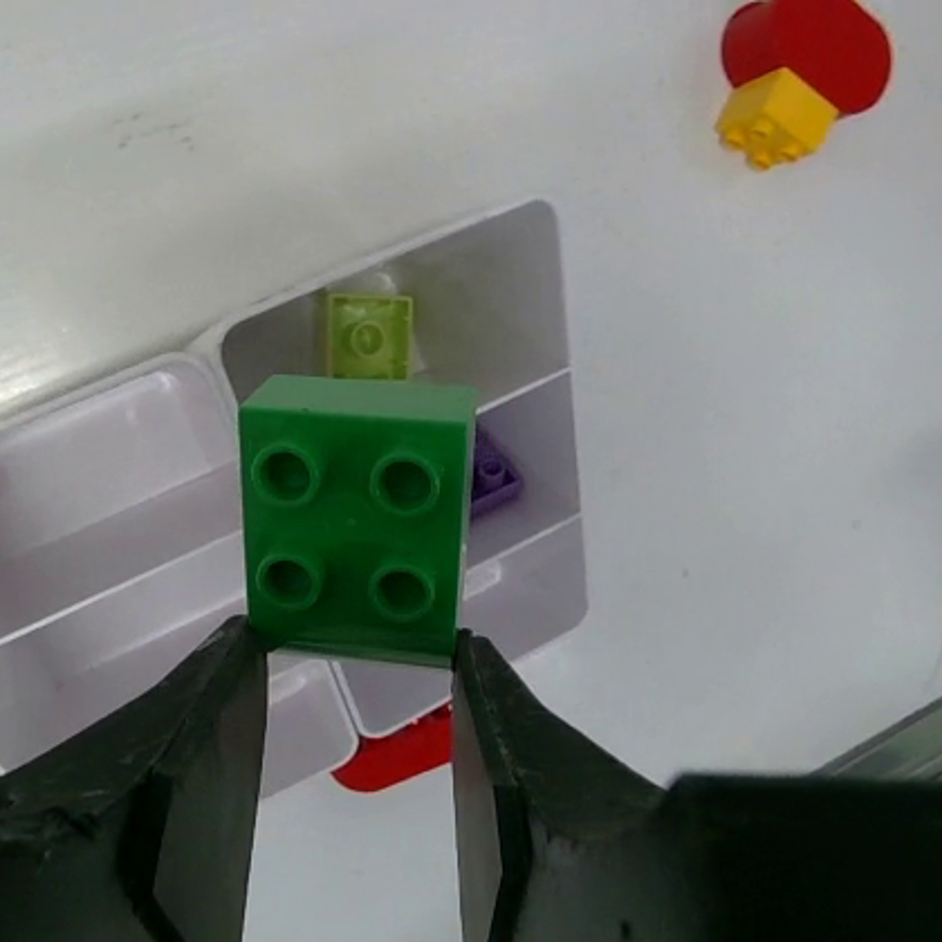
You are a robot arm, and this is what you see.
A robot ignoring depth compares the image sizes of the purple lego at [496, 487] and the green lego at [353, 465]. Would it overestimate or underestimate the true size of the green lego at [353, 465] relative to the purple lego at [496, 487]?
overestimate

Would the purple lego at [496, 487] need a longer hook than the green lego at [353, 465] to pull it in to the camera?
yes

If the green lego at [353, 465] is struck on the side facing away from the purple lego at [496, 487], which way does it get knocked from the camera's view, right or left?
right

